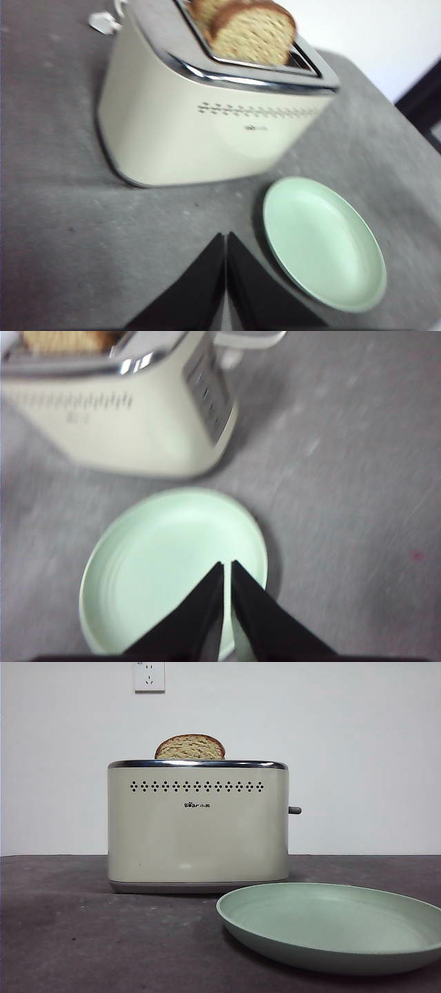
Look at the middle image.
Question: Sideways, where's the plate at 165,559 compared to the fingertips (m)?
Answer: left 0.069 m

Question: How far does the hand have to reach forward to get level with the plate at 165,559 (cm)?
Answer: 19.9 cm

